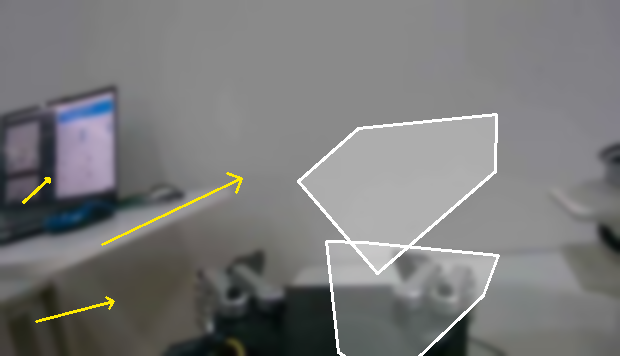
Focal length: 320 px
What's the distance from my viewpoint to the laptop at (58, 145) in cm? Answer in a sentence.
Its depth is about 73.2 cm.
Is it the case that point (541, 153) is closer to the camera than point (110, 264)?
Yes
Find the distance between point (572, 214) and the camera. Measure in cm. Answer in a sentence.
The depth is 24.1 cm.
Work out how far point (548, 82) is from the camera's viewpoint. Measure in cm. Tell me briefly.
53.2 cm or so.
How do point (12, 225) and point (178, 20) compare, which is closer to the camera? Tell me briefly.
Point (12, 225).
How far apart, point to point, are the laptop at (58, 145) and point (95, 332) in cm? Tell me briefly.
Roughly 57.8 cm in a straight line.
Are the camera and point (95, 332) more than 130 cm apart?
No
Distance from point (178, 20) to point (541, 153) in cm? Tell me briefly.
Around 77.7 cm.
